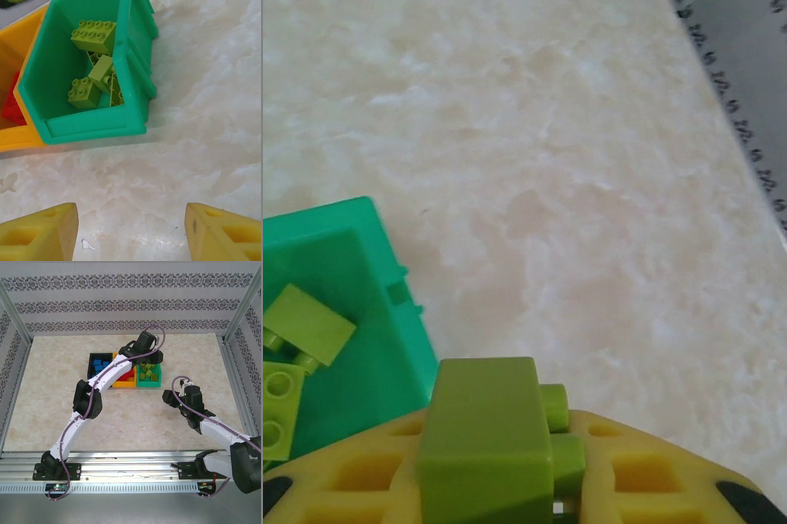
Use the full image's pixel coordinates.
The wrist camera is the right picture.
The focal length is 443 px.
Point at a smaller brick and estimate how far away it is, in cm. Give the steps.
Position in the image: (308, 325)
Edge pixels: (269, 306), (337, 355)
Apparent span = sqrt((337 - 269)^2 + (355 - 306)^2) = 84 px
True span ≈ 3.2 cm
Distance = focal length * true span / apparent span = 443 * 3.2 / 84 = 16.9 cm
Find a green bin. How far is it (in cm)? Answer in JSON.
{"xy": [362, 240], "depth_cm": 14.4}
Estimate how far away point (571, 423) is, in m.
0.084
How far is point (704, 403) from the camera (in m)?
0.301
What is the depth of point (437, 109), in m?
0.264
